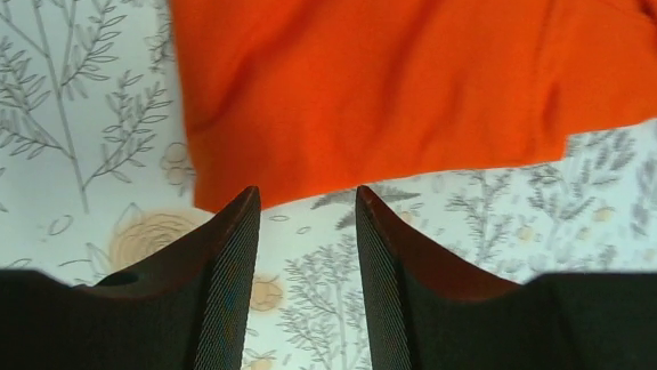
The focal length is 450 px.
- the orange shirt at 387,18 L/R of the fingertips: right
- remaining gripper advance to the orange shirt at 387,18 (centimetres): 8
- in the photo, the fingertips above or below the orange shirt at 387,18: below
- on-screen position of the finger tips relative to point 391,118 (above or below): below
